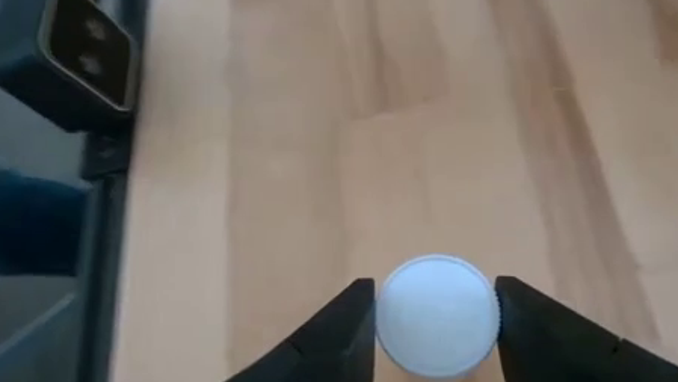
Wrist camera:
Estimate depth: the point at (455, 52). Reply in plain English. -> From the viewpoint of this photo, the point at (455, 52) is 19.8 cm away.
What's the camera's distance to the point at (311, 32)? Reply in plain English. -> From where the picture was taken, the point at (311, 32) is about 22.2 cm away.
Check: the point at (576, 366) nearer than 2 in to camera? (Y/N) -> N
